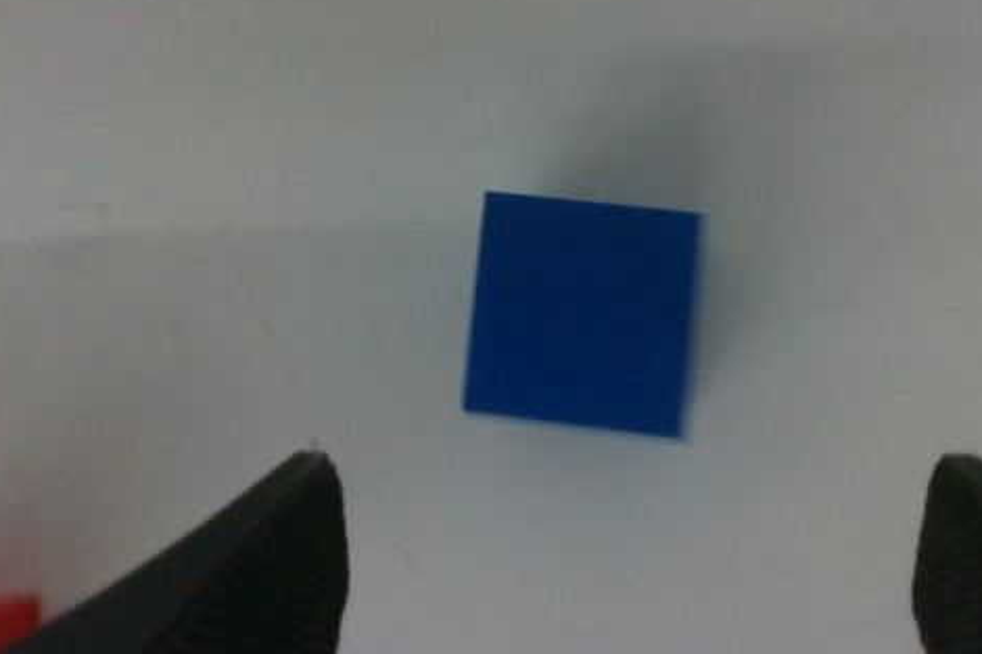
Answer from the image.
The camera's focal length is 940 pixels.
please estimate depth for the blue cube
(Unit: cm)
21.2
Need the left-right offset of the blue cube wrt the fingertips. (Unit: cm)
0.5 to the left
